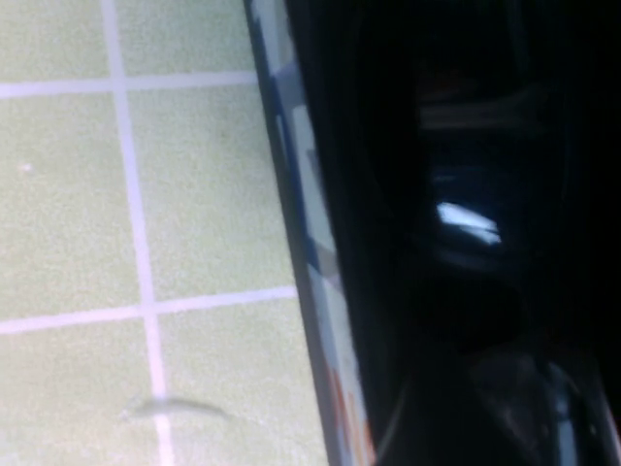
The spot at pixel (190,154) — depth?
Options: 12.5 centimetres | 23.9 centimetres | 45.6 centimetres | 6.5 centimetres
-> 12.5 centimetres
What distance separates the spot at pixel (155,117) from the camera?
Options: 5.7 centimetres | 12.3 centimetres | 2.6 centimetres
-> 12.3 centimetres
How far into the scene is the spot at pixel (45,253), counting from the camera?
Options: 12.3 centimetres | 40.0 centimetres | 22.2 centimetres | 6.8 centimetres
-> 12.3 centimetres
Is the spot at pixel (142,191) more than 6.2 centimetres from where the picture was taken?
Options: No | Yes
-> Yes
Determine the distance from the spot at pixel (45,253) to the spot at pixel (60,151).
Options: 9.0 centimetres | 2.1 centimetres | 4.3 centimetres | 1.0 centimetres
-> 2.1 centimetres
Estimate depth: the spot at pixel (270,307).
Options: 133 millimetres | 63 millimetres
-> 133 millimetres
